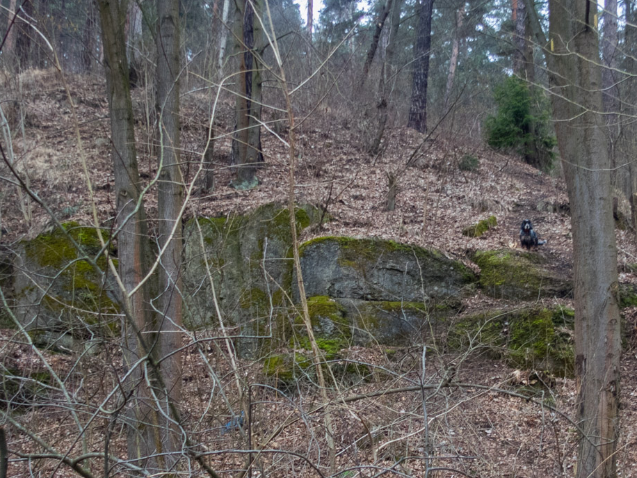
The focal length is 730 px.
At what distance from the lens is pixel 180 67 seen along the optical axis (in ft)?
22.5

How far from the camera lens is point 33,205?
11.8 metres

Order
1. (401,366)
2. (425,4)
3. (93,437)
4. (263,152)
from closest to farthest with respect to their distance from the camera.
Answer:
(401,366)
(93,437)
(263,152)
(425,4)

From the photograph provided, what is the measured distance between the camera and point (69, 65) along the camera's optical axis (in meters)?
18.8

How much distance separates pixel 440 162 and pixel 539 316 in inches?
250

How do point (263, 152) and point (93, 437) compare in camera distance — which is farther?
point (263, 152)

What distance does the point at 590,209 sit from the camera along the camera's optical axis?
5649 millimetres

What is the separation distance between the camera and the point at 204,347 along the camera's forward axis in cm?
352

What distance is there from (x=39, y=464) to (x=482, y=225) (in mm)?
9405

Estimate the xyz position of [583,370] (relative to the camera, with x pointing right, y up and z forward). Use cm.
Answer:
(205, -101, 544)

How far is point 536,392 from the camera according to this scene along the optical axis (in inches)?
337

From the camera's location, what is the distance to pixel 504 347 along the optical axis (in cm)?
929

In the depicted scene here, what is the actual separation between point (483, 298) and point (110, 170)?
709 centimetres

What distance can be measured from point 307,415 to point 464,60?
84.0 ft

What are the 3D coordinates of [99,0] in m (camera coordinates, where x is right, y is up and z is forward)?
(-1.48, 1.63, 5.49)

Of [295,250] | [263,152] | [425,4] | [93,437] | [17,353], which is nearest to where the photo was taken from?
[295,250]

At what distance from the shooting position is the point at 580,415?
212 inches

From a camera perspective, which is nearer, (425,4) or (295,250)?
(295,250)

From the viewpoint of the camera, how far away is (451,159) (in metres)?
15.6

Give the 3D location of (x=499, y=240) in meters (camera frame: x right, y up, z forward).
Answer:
(3.00, -0.02, 11.91)

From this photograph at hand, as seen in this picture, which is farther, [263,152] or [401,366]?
[263,152]

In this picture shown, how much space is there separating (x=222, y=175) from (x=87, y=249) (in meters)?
3.24

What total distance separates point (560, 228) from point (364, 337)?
18.0 feet
